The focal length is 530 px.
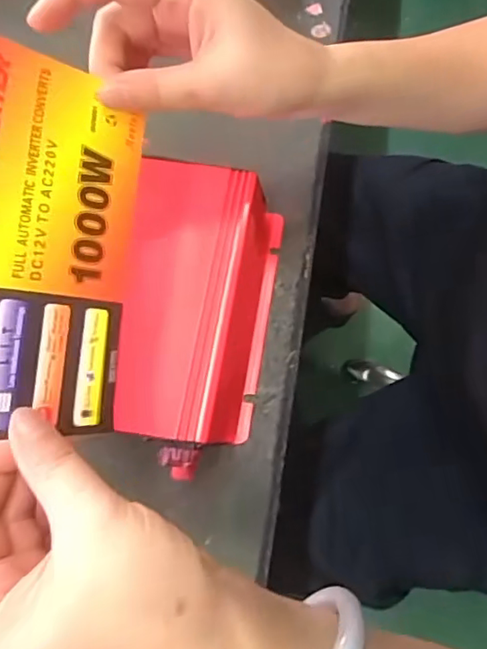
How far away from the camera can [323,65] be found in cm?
27.3

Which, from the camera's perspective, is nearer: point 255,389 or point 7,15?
point 255,389

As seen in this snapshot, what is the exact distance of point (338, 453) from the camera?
1.746ft

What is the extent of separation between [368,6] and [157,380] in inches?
67.58

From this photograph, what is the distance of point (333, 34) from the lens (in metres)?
0.421

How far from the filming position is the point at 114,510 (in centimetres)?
21.6

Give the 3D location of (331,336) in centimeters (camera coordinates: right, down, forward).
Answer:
(20.1, 2.1, 115.4)

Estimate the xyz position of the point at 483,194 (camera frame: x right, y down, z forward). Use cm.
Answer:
(25.5, -13.9, 51.5)

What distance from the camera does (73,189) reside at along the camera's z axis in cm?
24.9

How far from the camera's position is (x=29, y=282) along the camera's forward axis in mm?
238

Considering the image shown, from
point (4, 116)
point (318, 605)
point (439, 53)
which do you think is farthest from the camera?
point (439, 53)

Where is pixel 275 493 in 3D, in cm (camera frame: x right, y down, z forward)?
(2.4, 10.8, 36.0)

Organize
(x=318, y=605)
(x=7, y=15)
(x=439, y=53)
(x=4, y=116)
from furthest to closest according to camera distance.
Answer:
(x=7, y=15)
(x=439, y=53)
(x=318, y=605)
(x=4, y=116)

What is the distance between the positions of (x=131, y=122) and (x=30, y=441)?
15.5cm

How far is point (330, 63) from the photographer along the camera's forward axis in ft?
0.908

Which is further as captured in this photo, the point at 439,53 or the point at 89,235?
the point at 439,53

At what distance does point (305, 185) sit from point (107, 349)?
209 millimetres

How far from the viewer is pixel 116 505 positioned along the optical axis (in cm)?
21.8

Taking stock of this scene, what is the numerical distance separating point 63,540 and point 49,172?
15.1cm

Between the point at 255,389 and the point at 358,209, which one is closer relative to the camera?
the point at 255,389

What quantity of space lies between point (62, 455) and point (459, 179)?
490 millimetres

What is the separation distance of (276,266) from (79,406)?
0.184 metres

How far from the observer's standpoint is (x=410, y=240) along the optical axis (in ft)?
1.772
